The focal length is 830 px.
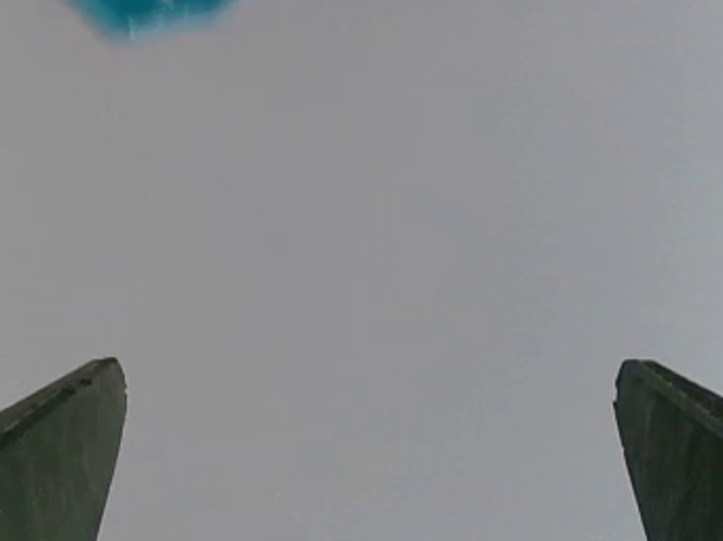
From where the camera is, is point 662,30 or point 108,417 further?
point 662,30

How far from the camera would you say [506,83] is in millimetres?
684

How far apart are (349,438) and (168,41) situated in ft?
1.124

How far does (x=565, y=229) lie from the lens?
27.33 inches

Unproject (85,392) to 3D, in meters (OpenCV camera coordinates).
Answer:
(-0.043, 0.019, 0.130)

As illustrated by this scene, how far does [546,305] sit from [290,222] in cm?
22.3

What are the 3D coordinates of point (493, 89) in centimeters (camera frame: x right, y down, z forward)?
(11.0, -15.0, 68.3)

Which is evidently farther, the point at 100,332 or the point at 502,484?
the point at 502,484

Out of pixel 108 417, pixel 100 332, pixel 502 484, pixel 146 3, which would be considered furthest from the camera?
pixel 502 484

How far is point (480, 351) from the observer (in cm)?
68.5

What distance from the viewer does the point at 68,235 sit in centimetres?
62.9

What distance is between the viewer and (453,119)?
67.8cm

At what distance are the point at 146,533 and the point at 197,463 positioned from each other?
64 mm

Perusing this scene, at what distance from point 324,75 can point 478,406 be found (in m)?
0.297

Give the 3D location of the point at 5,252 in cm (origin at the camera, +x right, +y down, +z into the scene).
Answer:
(-26.4, -1.3, 62.0)

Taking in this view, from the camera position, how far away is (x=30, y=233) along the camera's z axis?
62.4cm

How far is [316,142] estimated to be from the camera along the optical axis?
660mm

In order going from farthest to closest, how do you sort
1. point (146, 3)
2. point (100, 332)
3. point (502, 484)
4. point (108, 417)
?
point (502, 484) → point (100, 332) → point (146, 3) → point (108, 417)

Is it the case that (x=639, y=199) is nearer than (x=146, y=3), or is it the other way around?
(x=146, y=3)

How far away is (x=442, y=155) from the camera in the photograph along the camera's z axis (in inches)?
26.66

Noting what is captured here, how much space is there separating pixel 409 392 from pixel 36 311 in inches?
11.55

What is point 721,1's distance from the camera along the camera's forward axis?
713mm

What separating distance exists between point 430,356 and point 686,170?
27.6 centimetres
